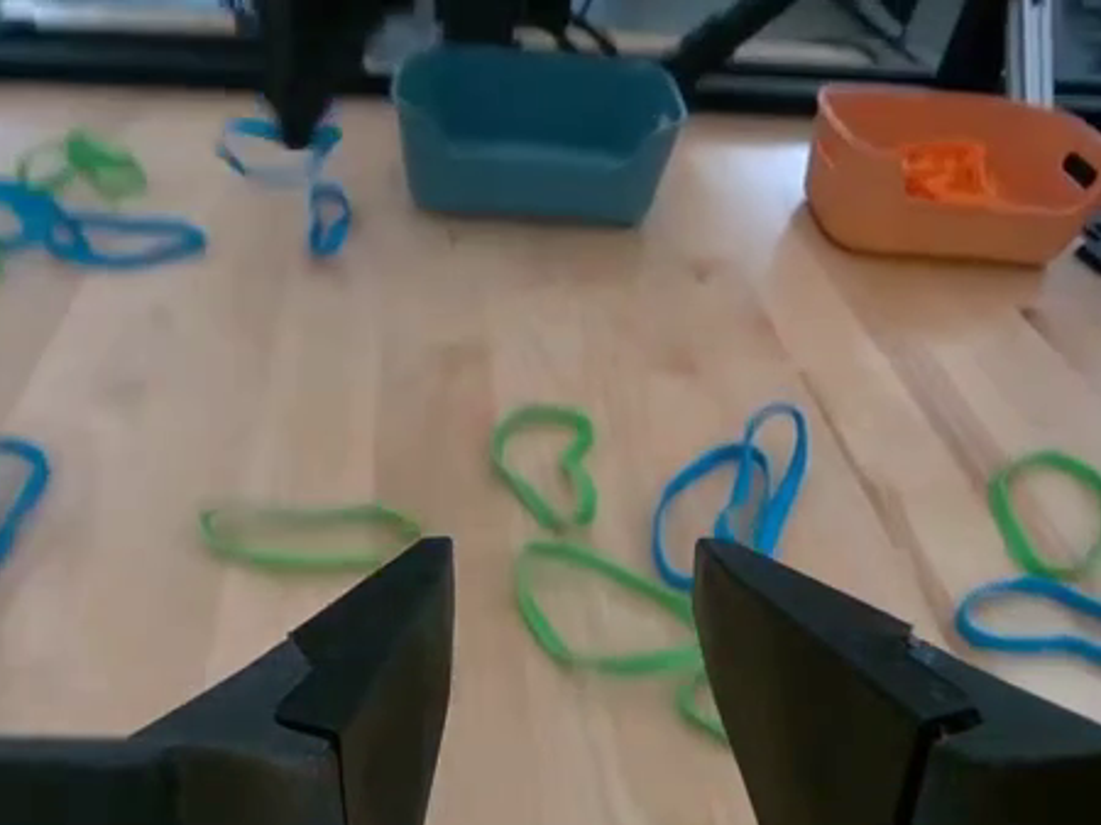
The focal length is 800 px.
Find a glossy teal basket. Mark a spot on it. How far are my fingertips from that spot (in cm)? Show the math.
Where the fingertips would meet: pixel (579, 587), depth ~ 11.0 cm
Glossy teal basket: pixel (539, 130), depth ~ 48.6 cm
Forward = object depth - fingertip depth = 48.6 - 11.0 = 37.6 cm
Right of the fingertips ~ 1.1 cm
Down from the fingertips ~ -21.4 cm
Distance = sqrt(forward**2 + right**2 + down**2) = sqrt(37.6**2 + 1.1**2 + (-21.4)**2) = 43.3 cm
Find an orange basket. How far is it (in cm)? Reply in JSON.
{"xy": [970, 175], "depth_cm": 43.9}
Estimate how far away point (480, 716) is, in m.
0.228
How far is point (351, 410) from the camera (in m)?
0.319
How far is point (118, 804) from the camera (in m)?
0.034
